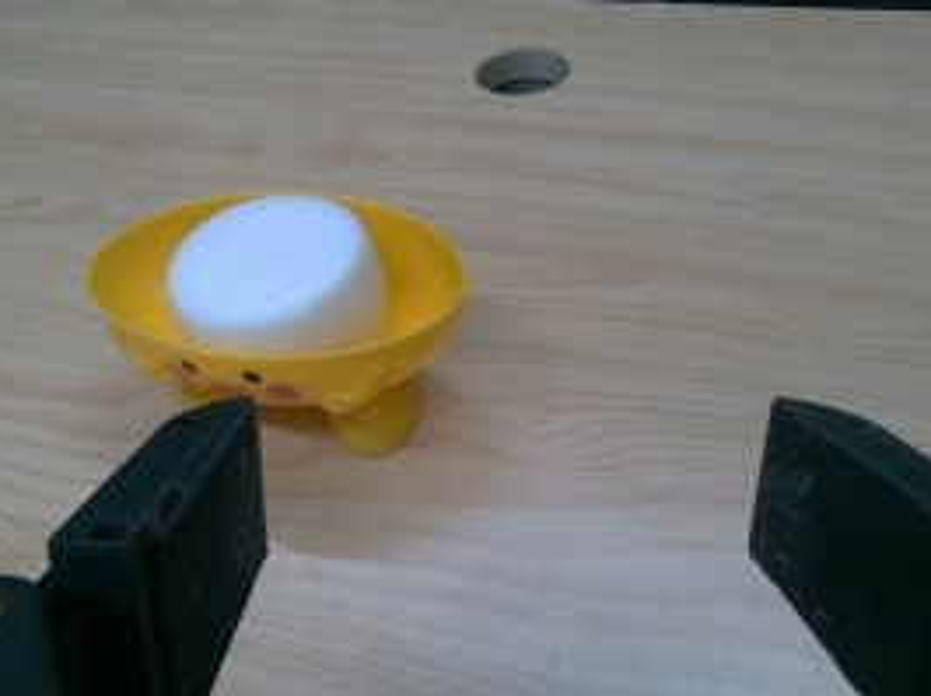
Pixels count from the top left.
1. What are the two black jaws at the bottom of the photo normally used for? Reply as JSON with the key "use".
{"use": "gripping and picking up objects"}
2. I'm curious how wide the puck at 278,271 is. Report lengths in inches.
about 2.5 in
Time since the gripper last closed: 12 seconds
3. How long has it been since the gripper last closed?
12 seconds
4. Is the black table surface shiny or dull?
The table isn't black; it's light wood-coloured.
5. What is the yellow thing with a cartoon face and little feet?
A small dish or bowl
